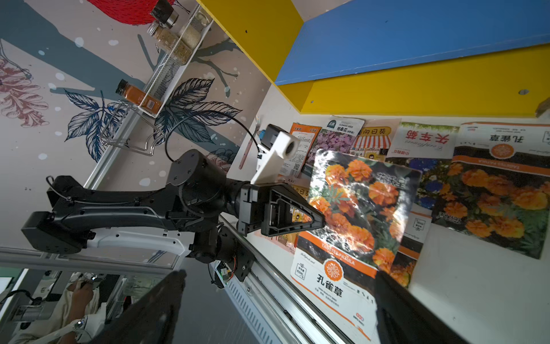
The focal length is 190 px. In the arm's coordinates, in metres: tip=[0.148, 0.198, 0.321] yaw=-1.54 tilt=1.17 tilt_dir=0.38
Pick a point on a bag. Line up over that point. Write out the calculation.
Bag: at (356, 208)
Where the gripper would land: (404, 299)
Gap right in the picture ≈ 0.010 m (measured in the arm's xy plane; from this camera angle, the point appears left of the landing spot)
Gap up in the picture ≈ 0.077 m
Picture right, in the arm's axes = (cos(yaw), sin(yaw)) = (cos(-1.54), sin(-1.54)) = (0.031, -1.000)
Picture up, in the arm's axes = (-sin(yaw), cos(yaw)) = (1.000, 0.031)
Move = gap right * picture right + gap up * picture up = 0.010 * (0.031, -1.000) + 0.077 * (1.000, 0.031) = (0.077, -0.008) m
New position = tip + move = (0.148, 0.198) + (0.077, -0.008) = (0.225, 0.190) m
Length of the move = sqrt(0.077^2 + (-0.008)^2) = 0.077 m
Lined up to begin with (within 0.02 m)? 0.077 >= 0.02, so no
